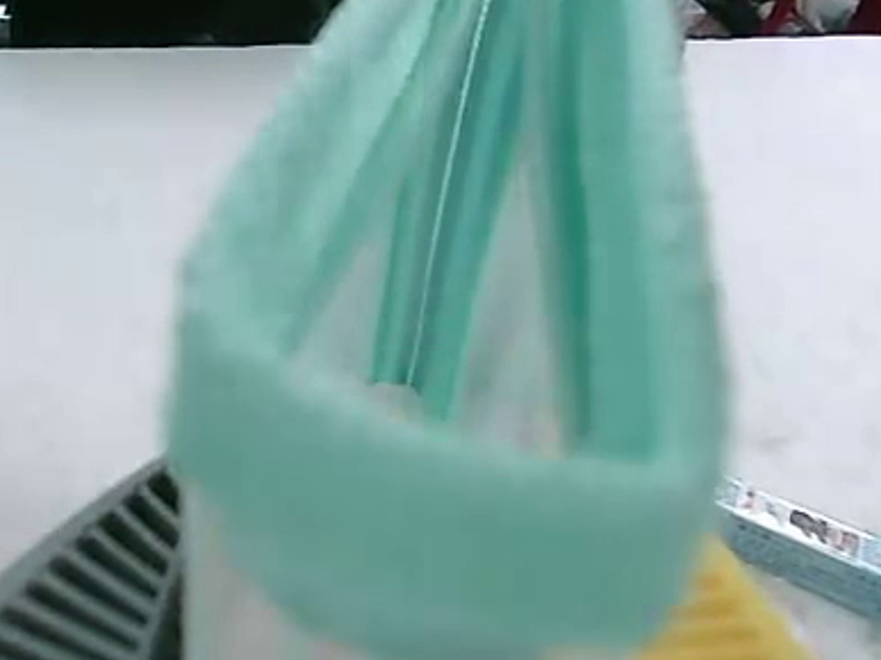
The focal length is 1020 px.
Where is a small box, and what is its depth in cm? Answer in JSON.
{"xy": [816, 545], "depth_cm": 27.6}
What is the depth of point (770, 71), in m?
0.499
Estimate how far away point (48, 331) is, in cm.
33.7
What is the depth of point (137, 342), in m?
0.335
